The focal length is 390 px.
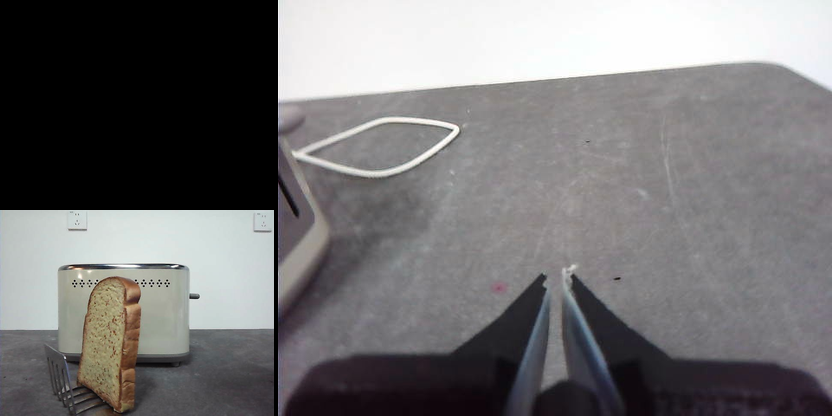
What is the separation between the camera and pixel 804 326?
24.5cm

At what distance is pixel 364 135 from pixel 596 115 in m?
0.330

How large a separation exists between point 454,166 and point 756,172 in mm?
331

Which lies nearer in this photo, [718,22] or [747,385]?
[747,385]

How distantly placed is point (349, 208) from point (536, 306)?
0.362 meters

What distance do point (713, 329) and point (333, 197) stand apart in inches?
15.35

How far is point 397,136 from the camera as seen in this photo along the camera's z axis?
54.1 cm

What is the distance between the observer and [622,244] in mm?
322

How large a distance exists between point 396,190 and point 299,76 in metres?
0.455

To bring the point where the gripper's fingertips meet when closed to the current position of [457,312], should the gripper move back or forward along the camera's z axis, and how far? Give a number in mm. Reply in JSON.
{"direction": "forward", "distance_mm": 139}

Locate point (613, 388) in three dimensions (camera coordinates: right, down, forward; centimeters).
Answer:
(0.9, 3.2, 6.9)

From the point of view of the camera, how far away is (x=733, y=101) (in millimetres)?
568

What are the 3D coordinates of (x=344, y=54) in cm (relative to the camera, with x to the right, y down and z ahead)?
(-37.7, -26.4, 67.8)

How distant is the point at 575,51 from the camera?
68.8 cm

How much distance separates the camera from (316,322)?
0.901 ft

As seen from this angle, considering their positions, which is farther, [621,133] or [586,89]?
[586,89]

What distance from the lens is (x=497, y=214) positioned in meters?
0.371

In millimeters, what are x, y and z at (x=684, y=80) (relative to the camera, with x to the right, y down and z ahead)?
(207, -213, 661)

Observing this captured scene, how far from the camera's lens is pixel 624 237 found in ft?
1.076

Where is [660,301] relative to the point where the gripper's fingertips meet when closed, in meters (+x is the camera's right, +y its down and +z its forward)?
(0.068, 0.040, 0.135)

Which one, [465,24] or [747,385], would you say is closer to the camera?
[747,385]

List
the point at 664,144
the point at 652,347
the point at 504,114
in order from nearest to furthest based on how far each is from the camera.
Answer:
the point at 652,347
the point at 664,144
the point at 504,114

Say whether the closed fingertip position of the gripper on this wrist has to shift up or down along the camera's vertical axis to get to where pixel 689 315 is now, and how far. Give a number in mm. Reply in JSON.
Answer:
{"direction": "down", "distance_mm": 46}

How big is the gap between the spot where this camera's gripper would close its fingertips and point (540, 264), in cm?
17.8

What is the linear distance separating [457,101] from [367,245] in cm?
37.4

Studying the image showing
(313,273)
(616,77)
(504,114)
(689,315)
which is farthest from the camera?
(616,77)

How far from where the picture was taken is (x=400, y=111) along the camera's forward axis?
628 mm
